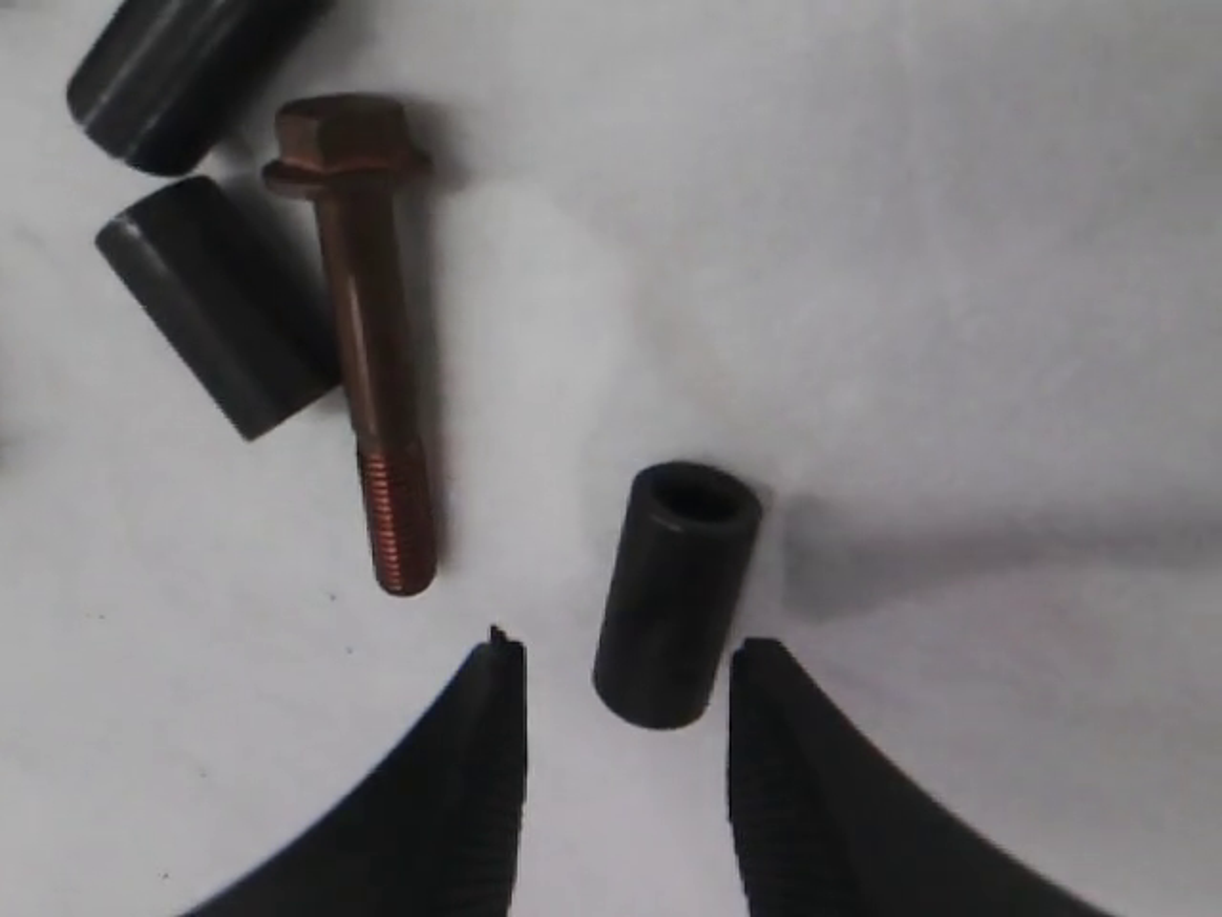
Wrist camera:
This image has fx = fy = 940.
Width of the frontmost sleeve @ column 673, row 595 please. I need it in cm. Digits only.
1.8

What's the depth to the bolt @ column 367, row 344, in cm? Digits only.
13.3

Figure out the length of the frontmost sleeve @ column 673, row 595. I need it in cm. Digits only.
3.9

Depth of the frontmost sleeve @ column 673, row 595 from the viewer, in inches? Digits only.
5.0

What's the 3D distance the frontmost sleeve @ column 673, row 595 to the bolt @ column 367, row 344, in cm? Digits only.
5.5

